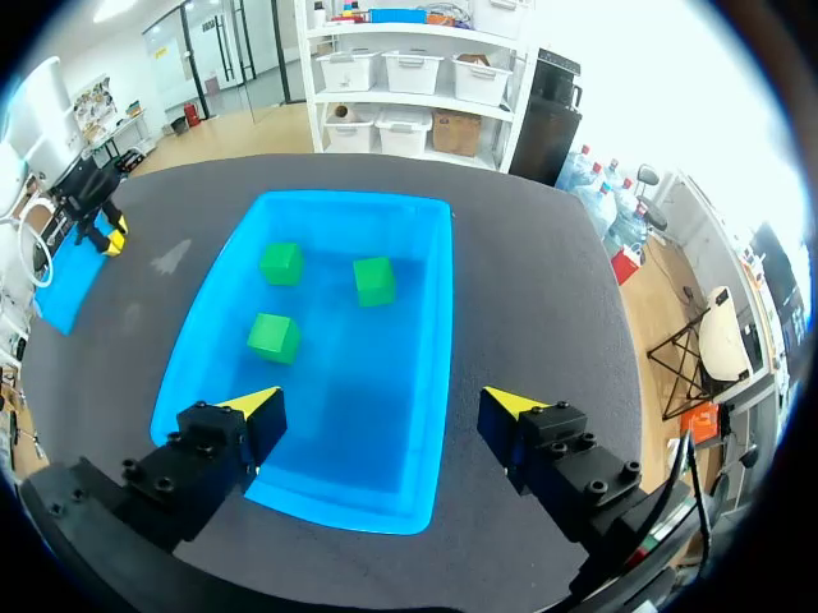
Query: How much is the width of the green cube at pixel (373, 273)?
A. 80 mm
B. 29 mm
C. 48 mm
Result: B
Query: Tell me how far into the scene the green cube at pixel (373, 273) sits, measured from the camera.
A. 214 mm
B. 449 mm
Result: A
